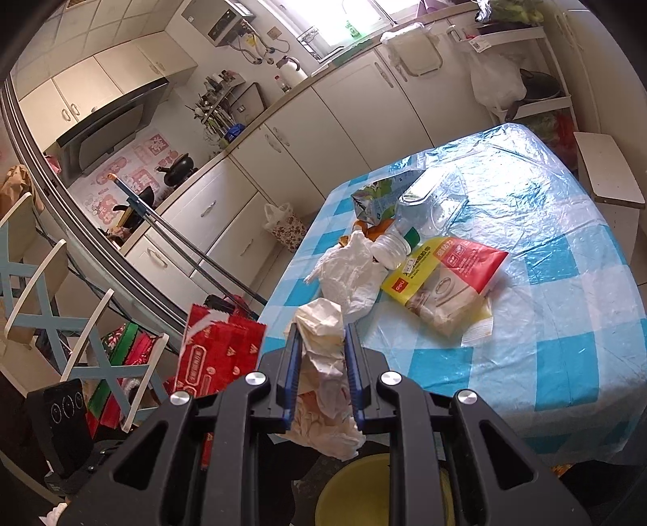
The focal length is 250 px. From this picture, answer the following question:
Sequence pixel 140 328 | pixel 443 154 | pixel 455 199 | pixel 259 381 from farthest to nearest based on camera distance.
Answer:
pixel 140 328 > pixel 443 154 > pixel 455 199 > pixel 259 381

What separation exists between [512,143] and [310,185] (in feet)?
4.20

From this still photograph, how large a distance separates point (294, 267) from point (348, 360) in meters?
0.36

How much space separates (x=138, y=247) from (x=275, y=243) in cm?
90.1

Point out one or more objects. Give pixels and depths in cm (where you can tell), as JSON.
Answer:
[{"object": "white plastic bag", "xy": [351, 275], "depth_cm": 26.6}, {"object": "bench", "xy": [606, 174]}, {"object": "carton", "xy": [372, 198], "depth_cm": 31.8}, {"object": "clear bottle", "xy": [428, 211]}, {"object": "blue checked table", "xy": [566, 323]}]

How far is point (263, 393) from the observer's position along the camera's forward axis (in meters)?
0.08

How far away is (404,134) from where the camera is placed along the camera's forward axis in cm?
102.6

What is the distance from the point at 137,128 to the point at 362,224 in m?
2.08

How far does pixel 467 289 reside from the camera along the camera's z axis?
7.76 inches

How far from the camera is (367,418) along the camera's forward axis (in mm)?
67

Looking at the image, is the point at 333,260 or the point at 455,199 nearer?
the point at 333,260

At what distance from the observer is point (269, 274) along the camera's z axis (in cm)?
157.7

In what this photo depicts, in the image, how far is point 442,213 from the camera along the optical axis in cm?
30.1

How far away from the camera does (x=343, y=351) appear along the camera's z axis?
110mm

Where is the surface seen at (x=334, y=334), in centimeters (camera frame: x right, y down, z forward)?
(0.5, 2.9, 11.2)

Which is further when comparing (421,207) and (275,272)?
(275,272)

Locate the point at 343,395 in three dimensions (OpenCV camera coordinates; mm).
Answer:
(9, 58, 105)

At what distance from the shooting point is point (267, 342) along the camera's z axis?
34.1cm
